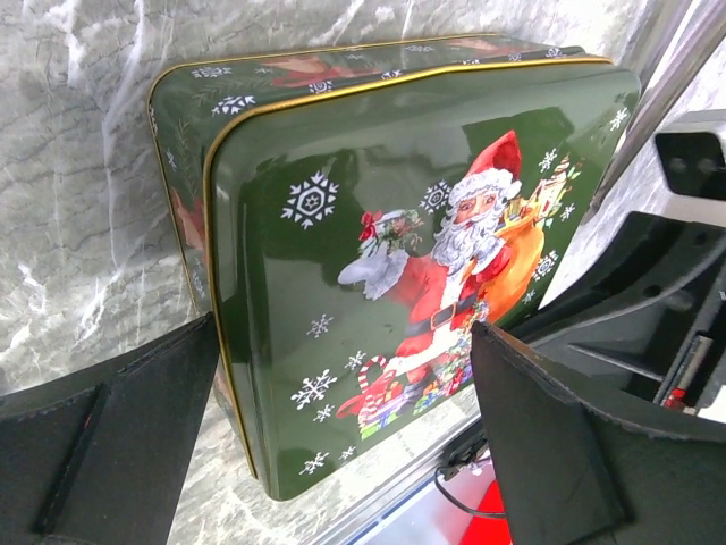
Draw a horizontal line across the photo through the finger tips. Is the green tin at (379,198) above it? Yes.
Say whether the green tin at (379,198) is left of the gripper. No.
